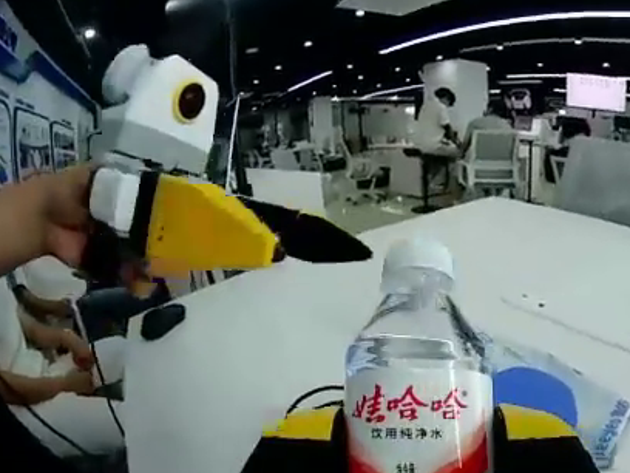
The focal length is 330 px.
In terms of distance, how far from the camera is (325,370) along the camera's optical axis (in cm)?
38.5

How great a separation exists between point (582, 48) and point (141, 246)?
615.4 cm

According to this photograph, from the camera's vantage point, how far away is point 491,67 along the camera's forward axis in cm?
475.7

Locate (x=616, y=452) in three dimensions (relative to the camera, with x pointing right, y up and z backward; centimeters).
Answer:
(25.5, -19.8, -14.8)

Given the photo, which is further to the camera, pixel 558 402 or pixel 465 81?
pixel 465 81

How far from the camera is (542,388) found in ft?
0.801

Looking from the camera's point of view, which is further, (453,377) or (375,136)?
(375,136)

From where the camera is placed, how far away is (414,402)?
86mm

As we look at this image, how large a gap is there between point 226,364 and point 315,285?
0.245 metres

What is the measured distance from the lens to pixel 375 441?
8.4 cm

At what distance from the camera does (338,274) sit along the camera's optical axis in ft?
2.115

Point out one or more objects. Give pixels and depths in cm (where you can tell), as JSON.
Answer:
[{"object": "white strip", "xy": [587, 328], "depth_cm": 32.1}, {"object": "black cable", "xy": [303, 398]}, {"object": "clear water bottle", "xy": [417, 367]}]

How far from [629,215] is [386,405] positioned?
1082 mm

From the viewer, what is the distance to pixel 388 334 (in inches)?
4.16

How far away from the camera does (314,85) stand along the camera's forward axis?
588.9cm

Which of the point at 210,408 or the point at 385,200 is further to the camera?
the point at 385,200

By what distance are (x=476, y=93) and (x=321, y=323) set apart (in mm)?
5596

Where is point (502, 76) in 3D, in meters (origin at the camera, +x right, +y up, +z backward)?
(3.141, 3.037, -4.720)
